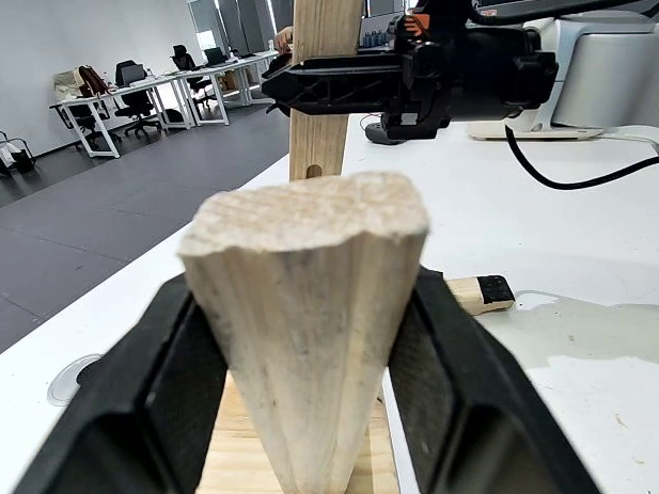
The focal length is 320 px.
Between point [526, 59] and point [395, 269], the one that comes first in depth is point [395, 269].
From where the picture was taken, point [354, 368] is about 79 millimeters away.
The depth of point [618, 414] is 212 millimeters.
Point [617, 29] and point [50, 403] sit about 497 millimeters from each other.
From where the picture was taken, point [440, 281] is about 72 millimeters away.
Between point [50, 403] and point [617, 29], the one lying at greater depth is point [50, 403].
In the real scene, point [526, 59] and point [440, 281] are separated by 167 millimeters, point to point.
